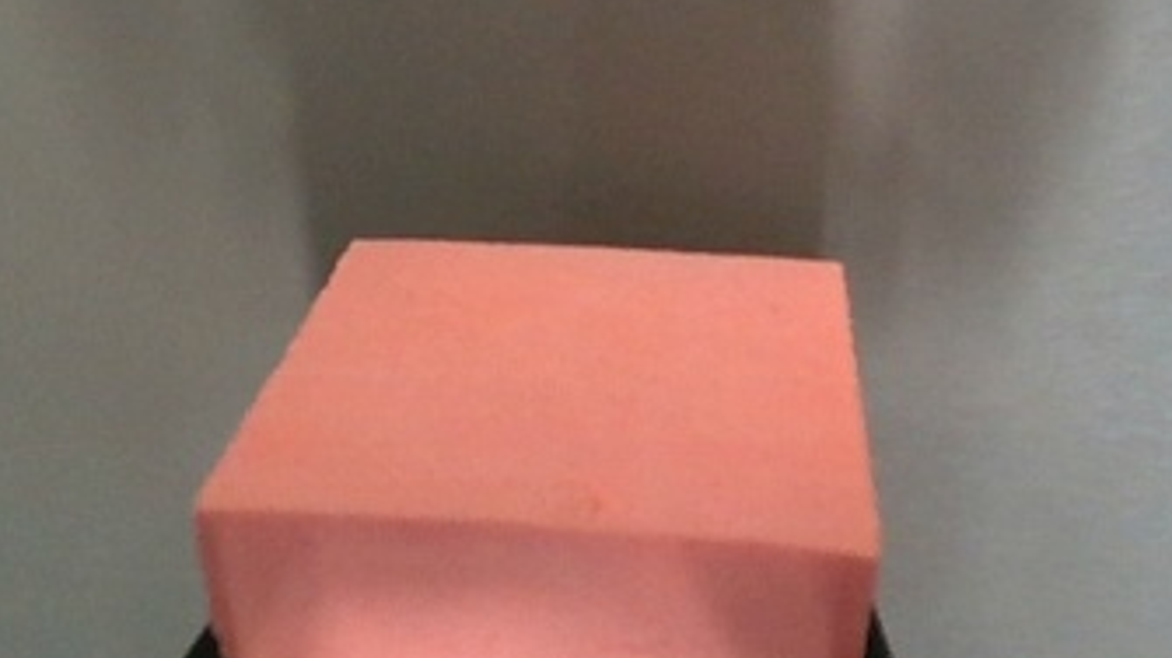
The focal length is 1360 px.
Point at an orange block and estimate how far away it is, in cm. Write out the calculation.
Position in the image: (540, 516)
Endpoints: (215, 616), (865, 616)
Apparent size = 865 - 215 = 650 px
True size ~ 5.8 cm
Depth = focal length * true size / apparent size = 1360 * 5.8 / 650 = 12.1 cm
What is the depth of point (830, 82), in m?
0.172
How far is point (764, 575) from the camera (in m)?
0.115
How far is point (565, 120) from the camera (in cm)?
18.3
